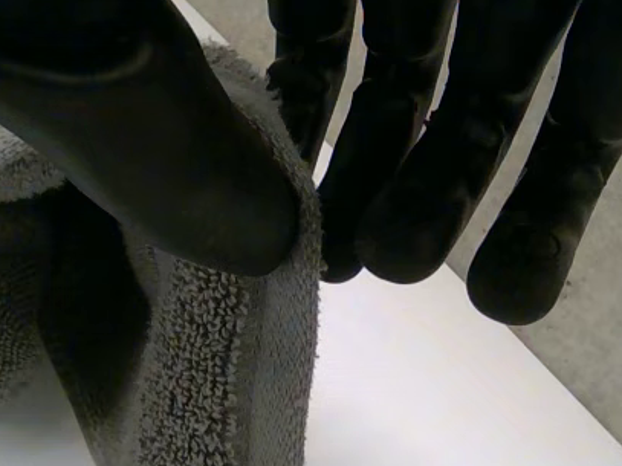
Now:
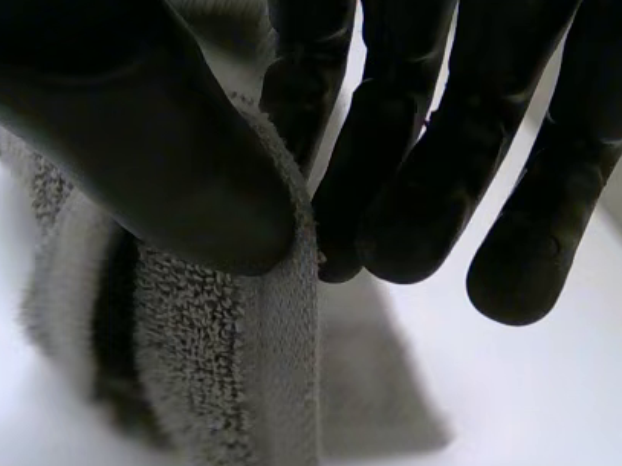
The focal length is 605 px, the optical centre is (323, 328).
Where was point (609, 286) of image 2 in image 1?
[448, 322]
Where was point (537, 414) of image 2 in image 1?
[389, 457]
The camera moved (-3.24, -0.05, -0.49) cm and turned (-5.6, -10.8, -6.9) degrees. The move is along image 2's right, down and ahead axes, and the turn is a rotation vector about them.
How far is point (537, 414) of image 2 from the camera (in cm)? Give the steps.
Same point in image 1: (389, 457)
Lens distortion: small
With the camera's turn undone = (389, 457) rotated by (5.6, 10.8, 6.9) degrees = (493, 414)
Shift in x = 493 - 537 = -44 px
Pixels from centre = 493 - 323 = 170 px
Depth = (focal length * move right - pixels from centre * move ahead) / shift = (605 * (-3.24) - 170 * (-0.49)) / (-44) = (-1960.2 - (-83.3)) / (-44) = -1876.9 / (-44) = 42.7 cm
